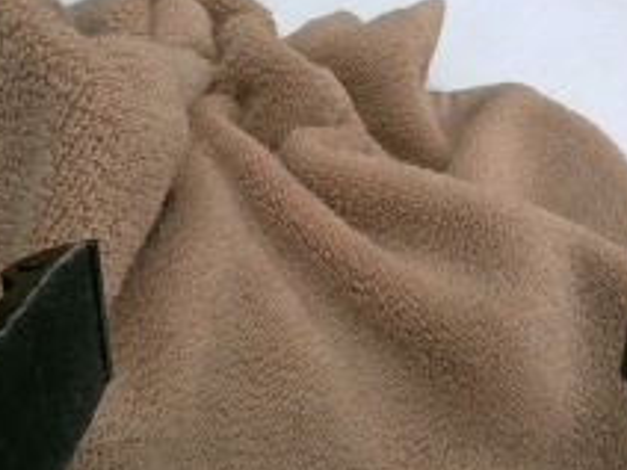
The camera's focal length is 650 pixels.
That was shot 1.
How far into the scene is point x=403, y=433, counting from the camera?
16.2 centimeters from the camera.
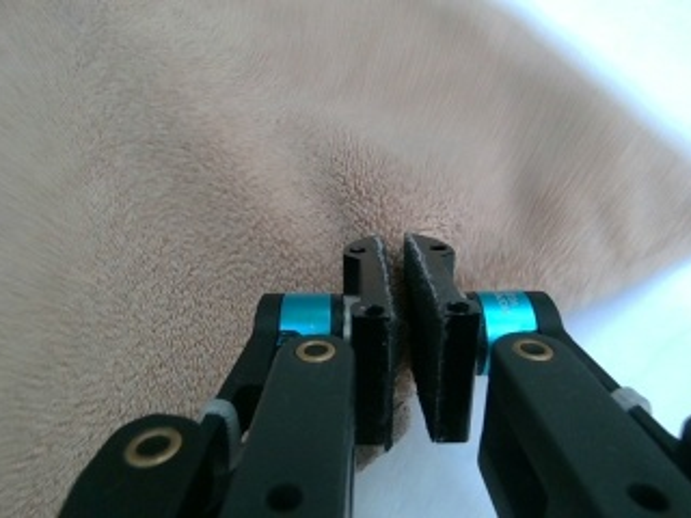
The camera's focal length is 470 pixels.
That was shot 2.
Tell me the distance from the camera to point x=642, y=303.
Point x=642, y=303 sits about 14.1 centimeters away.
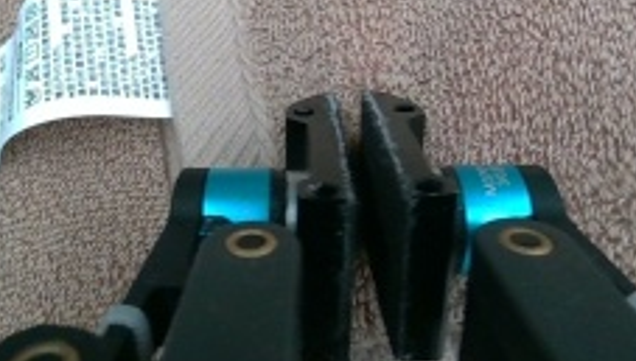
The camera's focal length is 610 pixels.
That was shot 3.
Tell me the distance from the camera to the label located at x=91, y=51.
Looks like 14.0 centimeters.
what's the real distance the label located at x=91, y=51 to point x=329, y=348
That's roughly 9.4 centimeters.
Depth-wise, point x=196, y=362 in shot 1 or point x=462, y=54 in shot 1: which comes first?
Going with point x=196, y=362 in shot 1.
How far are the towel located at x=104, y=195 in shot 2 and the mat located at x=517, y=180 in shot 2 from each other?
Roughly 14.7 centimeters.
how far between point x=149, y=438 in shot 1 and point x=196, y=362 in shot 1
Straight line: 2.2 centimeters.
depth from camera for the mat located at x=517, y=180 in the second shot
Looks like 15.9 centimeters.
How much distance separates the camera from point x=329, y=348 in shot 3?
Maybe 8.6 centimeters.
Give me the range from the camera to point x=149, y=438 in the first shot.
14.4 centimeters from the camera.
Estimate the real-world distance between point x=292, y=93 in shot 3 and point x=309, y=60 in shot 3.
Somewhere around 1.0 centimeters.
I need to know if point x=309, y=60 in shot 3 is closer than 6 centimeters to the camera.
No.
